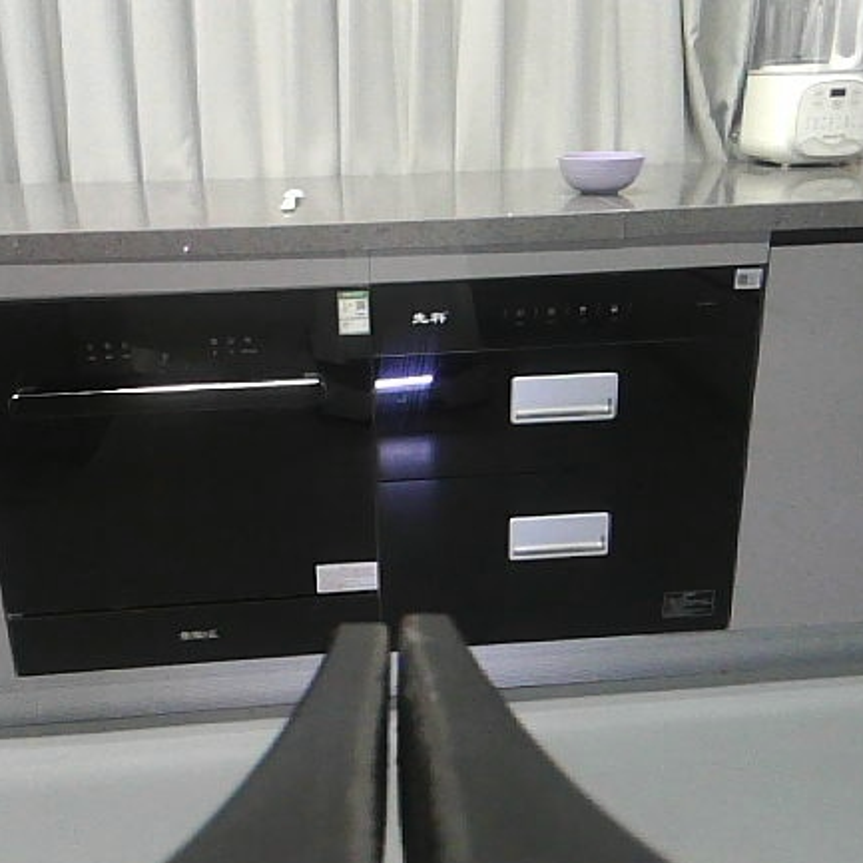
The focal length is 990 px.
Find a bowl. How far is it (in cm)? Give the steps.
Location: (600, 170)
Opposite edges: (561, 172), (638, 172)
Size in pixels = 638 - 561 = 77 px
Real size: about 11.8 cm
Distance from the camera = focal length * real size / size in pixels = 990 * 11.8 / 77 = 151.7 cm
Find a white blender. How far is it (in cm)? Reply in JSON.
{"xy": [810, 94], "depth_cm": 178.8}
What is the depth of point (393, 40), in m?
1.93
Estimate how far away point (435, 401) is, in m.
1.51
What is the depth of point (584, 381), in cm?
151.5
